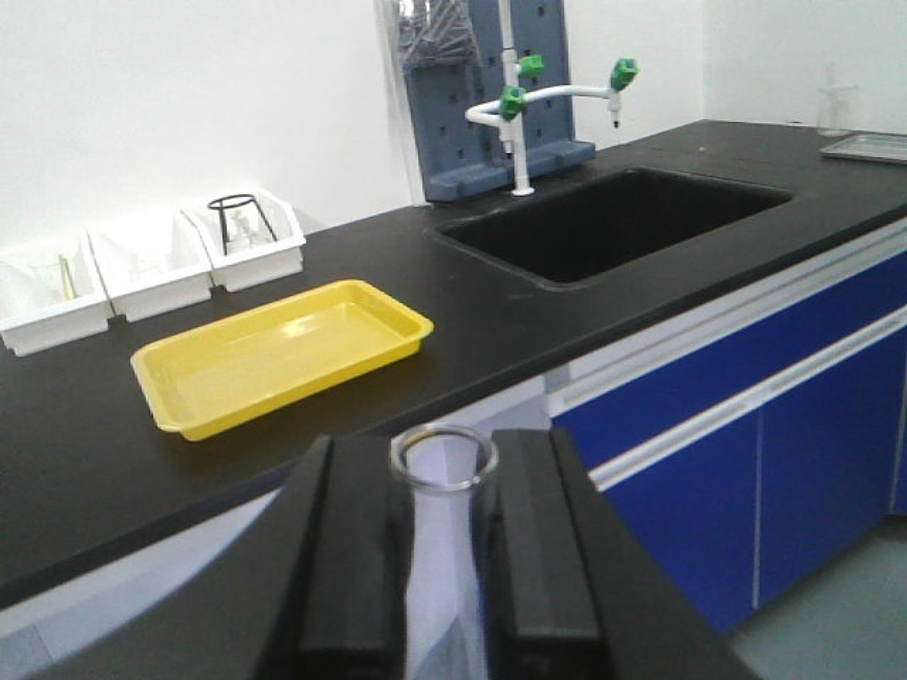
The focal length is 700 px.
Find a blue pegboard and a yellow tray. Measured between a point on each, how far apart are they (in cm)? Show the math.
Blue pegboard: pixel (464, 163), depth ≈ 152.9 cm
Yellow tray: pixel (209, 378), depth ≈ 89.3 cm
Difference in the image plane ≈ 53.7 cm
Depth difference = 152.9 - 89.3 = 63.6 cm
Total distance = √(difference in the image plane² + depth difference²) = √(53.7² + 63.6²) = 83.2 cm
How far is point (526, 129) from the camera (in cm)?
158.0
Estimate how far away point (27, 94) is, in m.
1.138
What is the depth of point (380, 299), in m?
0.967
